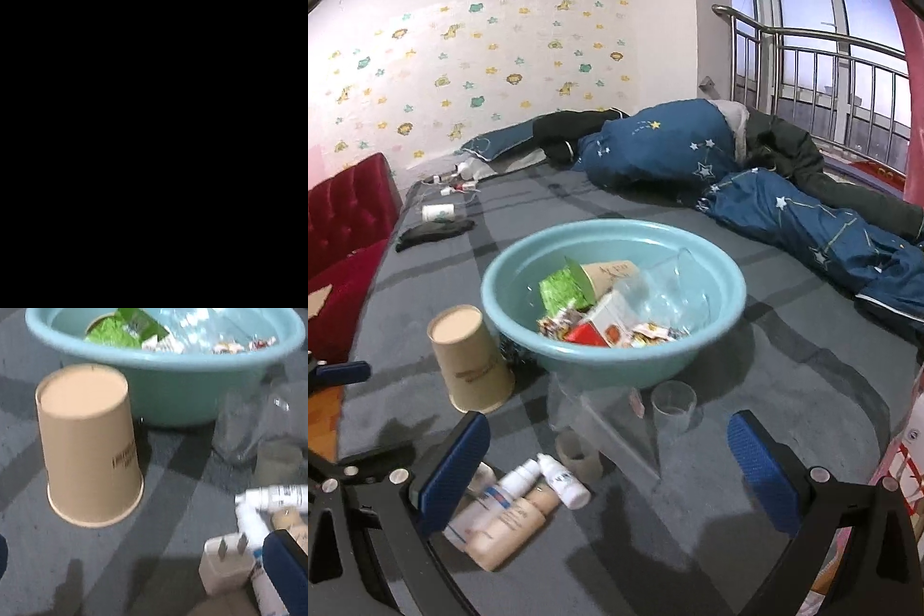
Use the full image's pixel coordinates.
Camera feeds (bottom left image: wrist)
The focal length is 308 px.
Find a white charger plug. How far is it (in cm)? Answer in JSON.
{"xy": [226, 564], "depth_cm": 16.1}
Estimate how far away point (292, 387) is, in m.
0.19
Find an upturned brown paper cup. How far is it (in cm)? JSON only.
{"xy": [88, 449], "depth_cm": 16.5}
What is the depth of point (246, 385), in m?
0.22
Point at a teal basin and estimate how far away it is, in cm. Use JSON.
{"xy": [168, 394], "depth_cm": 22.4}
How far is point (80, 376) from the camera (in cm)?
18.3
